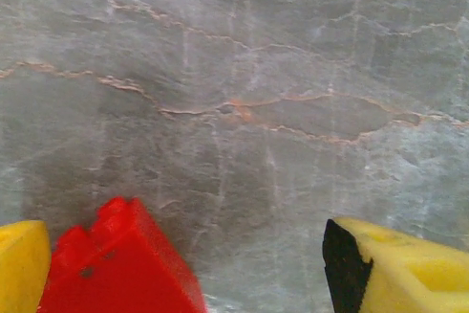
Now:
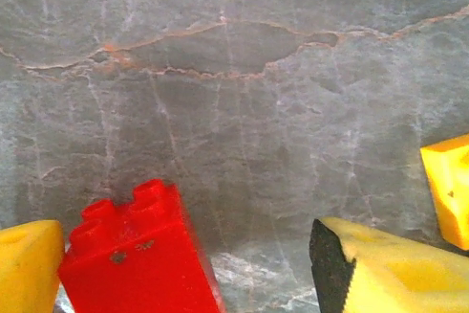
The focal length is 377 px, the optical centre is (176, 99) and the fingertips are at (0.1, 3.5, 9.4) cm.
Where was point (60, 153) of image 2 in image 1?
[179, 188]
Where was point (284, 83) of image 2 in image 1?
[373, 152]
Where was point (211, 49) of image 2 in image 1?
[318, 115]
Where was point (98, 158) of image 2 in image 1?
[211, 197]
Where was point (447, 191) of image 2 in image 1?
out of view
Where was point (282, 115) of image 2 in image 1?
[368, 178]
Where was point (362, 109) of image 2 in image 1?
[434, 182]
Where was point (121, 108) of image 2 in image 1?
[237, 156]
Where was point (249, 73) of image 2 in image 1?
[346, 139]
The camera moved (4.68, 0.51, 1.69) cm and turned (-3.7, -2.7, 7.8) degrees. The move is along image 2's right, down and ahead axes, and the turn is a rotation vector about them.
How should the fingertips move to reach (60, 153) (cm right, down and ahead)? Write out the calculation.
Match in image 1: (179, 188)
Lens distortion: small
With the camera's turn undone = (179, 188) rotated by (3.7, 2.7, -7.8) degrees = (207, 160)
Shift in x = 207 - 60 = 147 px
Pixels from centre = 207 - 176 = 31 px
Depth = (focal length * move right - pixels from centre * move ahead) / shift = (377 * 4.68 - 31 * 1.69) / 147 = (1764.36 - 52.39) / 147 = 1711.97 / 147 = 11.6 cm
Right of the camera = (x - centre x) * depth / focal length = (60 - 176) * 11.6 / 377 = -3.6 cm
Down from the camera = (y - centre y) * depth / focal length = (153 - 99) * 11.6 / 377 = 1.7 cm
From the fingertips = (right, down, depth) - fingertips = (-3.6, 1.7, 11.6) - (0.1, 3.5, 9.4) = (-3.7, -1.8, 2.2) cm
Is that point where the fingertips would close? no
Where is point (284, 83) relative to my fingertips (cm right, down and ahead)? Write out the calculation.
Match in image 1: (373, 152)
Lens distortion: small
With the camera's turn undone = (373, 152) rotated by (3.7, 2.7, -7.8) degrees = (399, 100)
Shift in x = 399 - 284 = 115 px
Pixels from centre = 399 - 176 = 223 px
Depth = (focal length * move right - pixels from centre * move ahead) / shift = (377 * 4.68 - 223 * 1.69) / 115 = (1764.36 - 376.87) / 115 = 1387.49 / 115 = 12.1 cm
Right of the camera = (x - centre x) * depth / focal length = (284 - 176) * 12.1 / 377 = 3.5 cm
Down from the camera = (y - centre y) * depth / focal length = (83 - 99) * 12.1 / 377 = -0.5 cm
From the fingertips = (right, down, depth) - fingertips = (3.5, -0.5, 12.1) - (0.1, 3.5, 9.4) = (3.4, -4.0, 2.7) cm
Is that point where the fingertips would close? no
